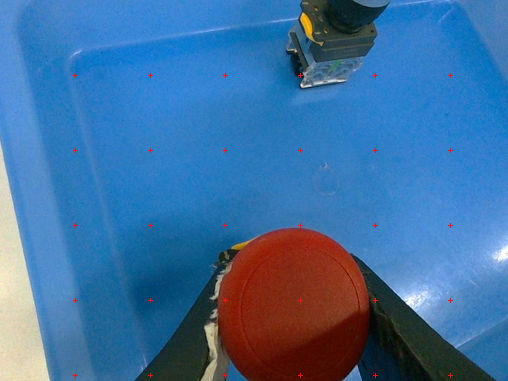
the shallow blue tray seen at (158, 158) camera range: 16.0 centimetres
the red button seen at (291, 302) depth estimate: 7.5 centimetres
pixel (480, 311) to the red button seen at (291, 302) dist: 15.8 centimetres
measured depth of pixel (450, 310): 17.3 centimetres
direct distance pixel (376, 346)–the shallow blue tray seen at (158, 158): 12.7 centimetres
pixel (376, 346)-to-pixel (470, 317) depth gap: 9.8 centimetres
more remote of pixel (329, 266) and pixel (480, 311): Pixel (480, 311)
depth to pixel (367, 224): 17.5 centimetres
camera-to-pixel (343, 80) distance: 19.3 centimetres
